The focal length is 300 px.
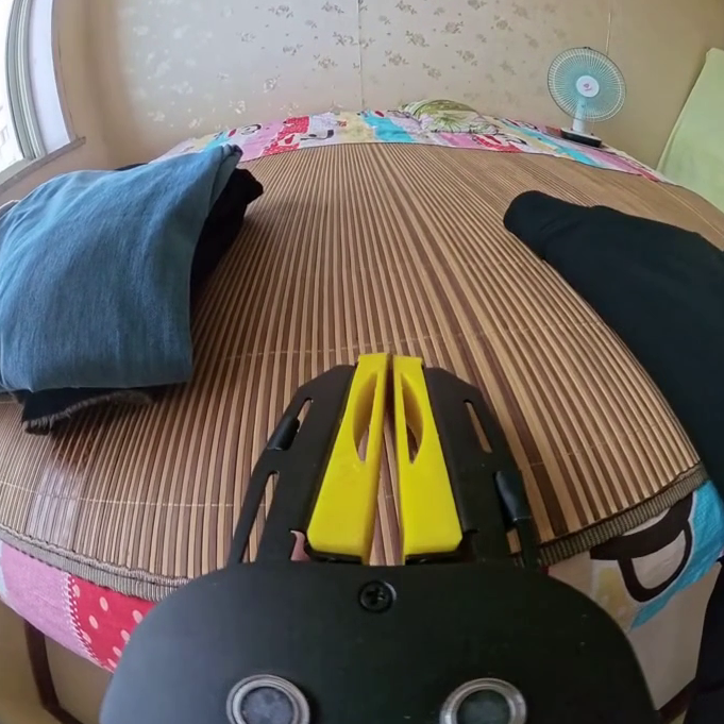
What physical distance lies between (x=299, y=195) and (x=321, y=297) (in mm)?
301

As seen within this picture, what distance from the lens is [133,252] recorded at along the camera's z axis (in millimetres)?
186

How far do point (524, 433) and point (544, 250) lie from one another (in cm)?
23.5

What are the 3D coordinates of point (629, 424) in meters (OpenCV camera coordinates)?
(0.192, 0.046, 0.158)

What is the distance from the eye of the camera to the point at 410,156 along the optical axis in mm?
611

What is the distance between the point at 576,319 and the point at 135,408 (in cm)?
38.8

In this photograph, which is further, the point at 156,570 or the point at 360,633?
the point at 156,570

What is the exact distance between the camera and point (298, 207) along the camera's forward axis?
41.7cm

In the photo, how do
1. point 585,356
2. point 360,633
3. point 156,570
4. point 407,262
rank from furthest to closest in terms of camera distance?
1. point 407,262
2. point 585,356
3. point 156,570
4. point 360,633

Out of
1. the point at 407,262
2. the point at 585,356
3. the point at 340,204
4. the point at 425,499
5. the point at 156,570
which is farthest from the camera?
the point at 340,204

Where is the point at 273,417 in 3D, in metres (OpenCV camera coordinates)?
(-0.058, 0.035, 0.190)

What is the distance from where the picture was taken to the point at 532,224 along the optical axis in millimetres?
299

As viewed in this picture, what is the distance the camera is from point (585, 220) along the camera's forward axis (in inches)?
9.58

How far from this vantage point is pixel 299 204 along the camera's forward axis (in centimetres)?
42.9

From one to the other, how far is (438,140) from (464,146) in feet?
0.317

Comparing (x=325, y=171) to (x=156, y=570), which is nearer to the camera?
(x=156, y=570)

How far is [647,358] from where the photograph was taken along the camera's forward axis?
0.180 m

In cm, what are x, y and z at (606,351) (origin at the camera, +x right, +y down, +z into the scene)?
(21.0, -1.0, 20.4)

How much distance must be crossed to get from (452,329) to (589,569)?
0.195 meters

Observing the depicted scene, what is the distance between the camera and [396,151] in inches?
25.53

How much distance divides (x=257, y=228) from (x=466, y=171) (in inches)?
17.54

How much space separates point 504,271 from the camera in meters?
0.280

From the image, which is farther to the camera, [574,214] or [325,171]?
[325,171]
